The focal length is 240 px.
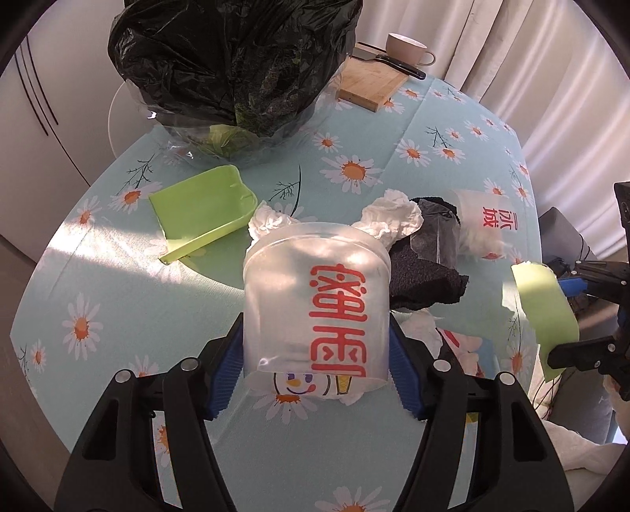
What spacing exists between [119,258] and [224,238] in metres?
0.111

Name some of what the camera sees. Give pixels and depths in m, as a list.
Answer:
- wooden cutting board (374, 83): 0.337 m
- black trash bag (236, 59): 0.110 m
- daisy tablecloth (130, 299): 0.163 m
- black-handled knife (402, 65): 0.380 m
- translucent plastic cup (315, 299): 0.079 m
- green plastic tray (205, 213): 0.190 m

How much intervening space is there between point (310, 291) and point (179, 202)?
0.164 meters

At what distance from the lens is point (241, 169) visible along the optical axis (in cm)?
23.3

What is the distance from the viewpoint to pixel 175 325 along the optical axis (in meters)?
0.162

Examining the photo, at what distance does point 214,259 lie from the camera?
0.620ft

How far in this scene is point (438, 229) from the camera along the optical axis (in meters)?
0.147

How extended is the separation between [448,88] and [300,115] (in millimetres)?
561

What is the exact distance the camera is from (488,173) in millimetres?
302

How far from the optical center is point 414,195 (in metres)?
0.248

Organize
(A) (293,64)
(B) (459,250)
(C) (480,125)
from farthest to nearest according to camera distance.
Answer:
(C) (480,125), (B) (459,250), (A) (293,64)

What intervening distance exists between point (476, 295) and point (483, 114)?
52.7 centimetres

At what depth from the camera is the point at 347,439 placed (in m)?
0.142

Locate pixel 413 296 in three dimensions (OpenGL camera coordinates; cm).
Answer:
(6.1, -2.5, -14.1)

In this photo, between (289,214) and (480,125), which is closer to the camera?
(289,214)

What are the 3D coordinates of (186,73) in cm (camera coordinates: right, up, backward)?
(-8.1, 11.5, -10.5)

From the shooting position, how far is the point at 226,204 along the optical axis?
0.615ft

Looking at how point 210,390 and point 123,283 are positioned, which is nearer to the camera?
point 210,390
